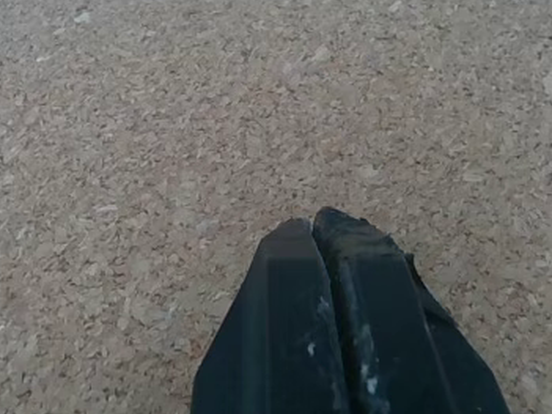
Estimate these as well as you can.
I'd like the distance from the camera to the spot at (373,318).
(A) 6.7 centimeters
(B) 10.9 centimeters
A

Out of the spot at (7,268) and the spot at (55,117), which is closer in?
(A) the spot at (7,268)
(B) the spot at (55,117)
A

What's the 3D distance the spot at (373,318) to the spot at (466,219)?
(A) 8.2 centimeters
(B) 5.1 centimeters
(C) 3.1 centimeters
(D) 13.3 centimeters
B

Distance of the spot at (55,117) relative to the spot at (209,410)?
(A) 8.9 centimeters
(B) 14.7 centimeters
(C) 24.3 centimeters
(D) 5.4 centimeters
A

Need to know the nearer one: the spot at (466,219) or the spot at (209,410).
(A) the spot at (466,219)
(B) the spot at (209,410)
B

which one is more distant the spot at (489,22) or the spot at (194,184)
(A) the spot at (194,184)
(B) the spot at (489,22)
B

